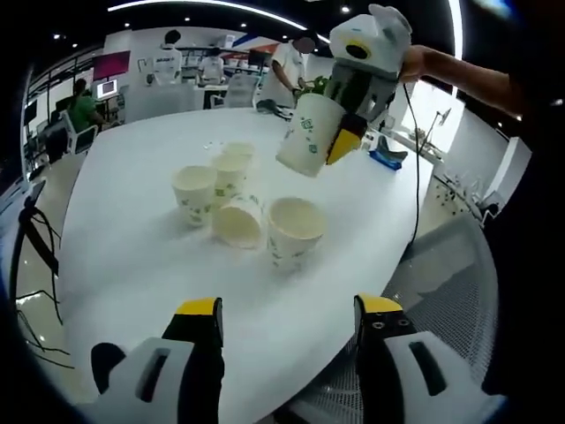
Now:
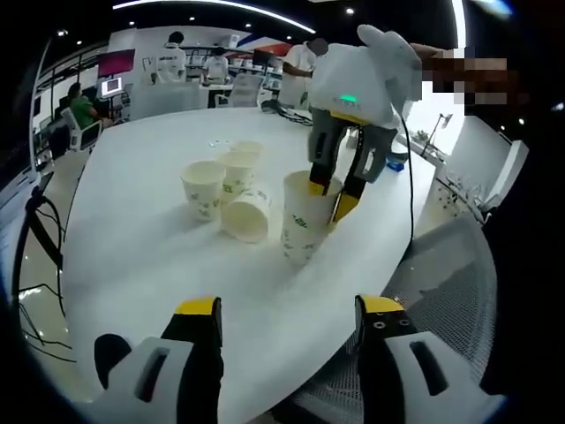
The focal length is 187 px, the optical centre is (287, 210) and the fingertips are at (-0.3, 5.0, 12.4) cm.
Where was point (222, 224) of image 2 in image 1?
[214, 230]
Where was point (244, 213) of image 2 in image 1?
[236, 218]
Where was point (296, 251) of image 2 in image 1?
[285, 260]
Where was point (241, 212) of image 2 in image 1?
[233, 217]
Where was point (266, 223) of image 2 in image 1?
[258, 229]
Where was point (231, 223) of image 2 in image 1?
[223, 229]
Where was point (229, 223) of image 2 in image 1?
[222, 228]
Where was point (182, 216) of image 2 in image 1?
[174, 222]
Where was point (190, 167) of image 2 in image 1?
[180, 172]
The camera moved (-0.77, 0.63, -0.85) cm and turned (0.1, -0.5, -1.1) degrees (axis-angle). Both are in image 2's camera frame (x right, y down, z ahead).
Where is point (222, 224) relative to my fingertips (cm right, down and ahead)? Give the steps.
Match in image 1: (214, 230)
Lens distortion: small
Without the rotation = (214, 230) rotated by (-0.1, 0.5, 1.1) degrees = (215, 229)
Parallax in x = 215 - 222 = -7 px, too small to triangulate
Depth by eye ≈ 27.9 cm
Right of the camera ≈ -10.0 cm
Down from the camera ≈ 2.2 cm
From the fingertips = (right, down, depth) - fingertips = (-10.0, 2.2, 27.9) - (-0.3, 5.0, 12.4) = (-9.7, -2.8, 15.5) cm
Would closing now pinch that exact spot? no
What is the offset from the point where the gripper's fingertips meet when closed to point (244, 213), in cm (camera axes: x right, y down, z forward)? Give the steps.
Match in image 1: (236, 218)
Lens distortion: small
Without the rotation = (236, 218) rotated by (-0.1, 0.5, 1.1) degrees = (238, 217)
Parallax in x = 238 - 244 = -6 px, too small to triangulate
Depth by eye ≈ 26.1 cm
Right of the camera = (x - centre x) · depth / focal length = (244 - 287) · 26.1 / 187 = -6.0 cm
Down from the camera = (y - centre y) · depth / focal length = (213 - 210) · 26.1 / 187 = 0.4 cm
From the fingertips = (right, down, depth) - fingertips = (-6.0, 0.4, 26.1) - (-0.3, 5.0, 12.4) = (-5.7, -4.6, 13.7) cm
Would closing now pinch that exact spot? no
